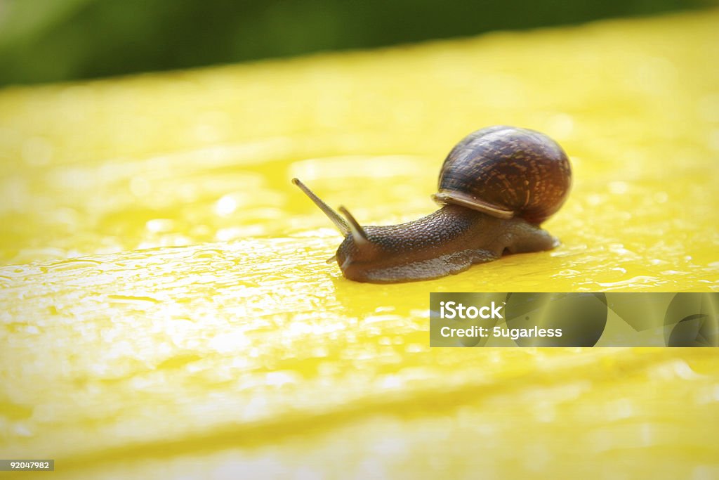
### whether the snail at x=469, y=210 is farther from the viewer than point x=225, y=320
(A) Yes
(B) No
A

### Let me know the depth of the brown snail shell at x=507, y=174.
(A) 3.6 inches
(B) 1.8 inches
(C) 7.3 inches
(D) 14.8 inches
C

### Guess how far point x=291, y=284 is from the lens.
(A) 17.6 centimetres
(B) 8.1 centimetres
A

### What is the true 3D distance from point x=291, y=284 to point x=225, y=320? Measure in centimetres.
1.5 centimetres

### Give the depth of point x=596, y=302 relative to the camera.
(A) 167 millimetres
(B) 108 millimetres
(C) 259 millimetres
A

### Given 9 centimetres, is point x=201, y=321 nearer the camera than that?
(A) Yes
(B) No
B

